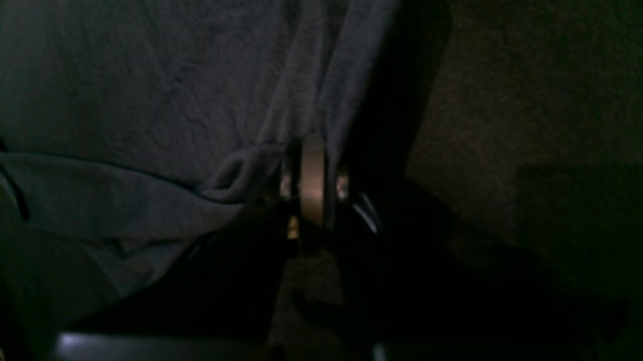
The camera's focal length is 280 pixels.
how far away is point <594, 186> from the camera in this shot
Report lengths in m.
0.086 metres
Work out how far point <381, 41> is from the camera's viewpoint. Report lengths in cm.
9.9 centimetres
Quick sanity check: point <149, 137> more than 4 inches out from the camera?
yes
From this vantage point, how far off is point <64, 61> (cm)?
20.5 centimetres
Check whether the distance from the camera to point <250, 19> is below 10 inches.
yes
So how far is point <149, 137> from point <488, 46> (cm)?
18.2 centimetres
